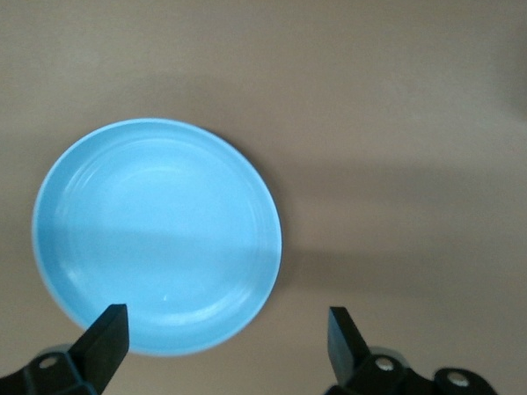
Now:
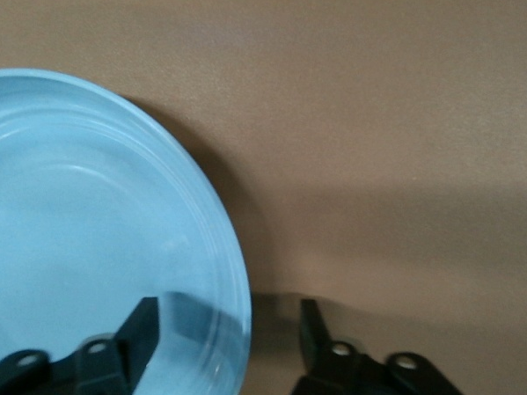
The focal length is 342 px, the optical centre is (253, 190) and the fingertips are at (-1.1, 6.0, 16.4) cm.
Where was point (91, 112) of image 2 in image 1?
[183, 138]
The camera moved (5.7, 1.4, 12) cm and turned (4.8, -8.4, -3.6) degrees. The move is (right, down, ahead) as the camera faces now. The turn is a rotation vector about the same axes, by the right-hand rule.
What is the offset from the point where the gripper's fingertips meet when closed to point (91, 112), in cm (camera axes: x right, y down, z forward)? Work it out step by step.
Match in image 1: (183, 138)
Lens distortion: small
Without the rotation = (183, 138) rotated by (-4.8, 8.4, 3.6) degrees = (237, 165)
Shift in x = 237 − 91 = 146 px
Pixels from centre = 237 − 253 = -16 px
Depth = (focal length × move right − pixels from centre × move ahead) ÷ shift = (342 × 5.7 − (-16) × 12) ÷ 146 = (1949.4 − (-192)) ÷ 146 = 2141.4 ÷ 146 = 14.7 cm
Right of the camera = (x − centre x) × depth ÷ focal length = (91 − 253) × 14.7 ÷ 342 = -7.0 cm
Down from the camera = (y − centre y) × depth ÷ focal length = (112 − 190) × 14.7 ÷ 342 = -3.4 cm
From the fingertips = (right, down, depth) − fingertips = (-7.0, -3.4, 14.7) − (-1.1, 6.0, 16.4) = (-5.9, -9.4, -1.7) cm
Between the fingers? no
